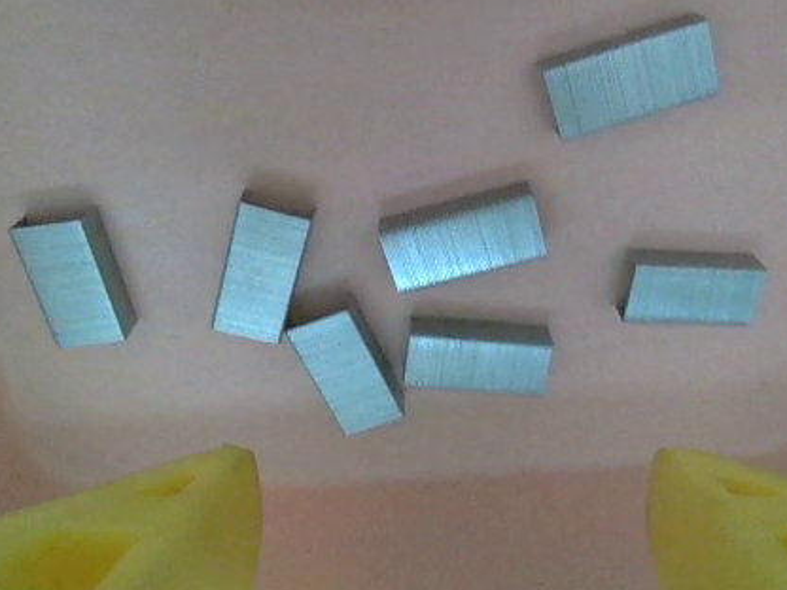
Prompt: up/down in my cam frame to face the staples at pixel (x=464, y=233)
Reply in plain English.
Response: In the picture, up.

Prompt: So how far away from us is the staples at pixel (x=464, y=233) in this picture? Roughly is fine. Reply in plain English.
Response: Roughly 13 centimetres from the viewpoint.

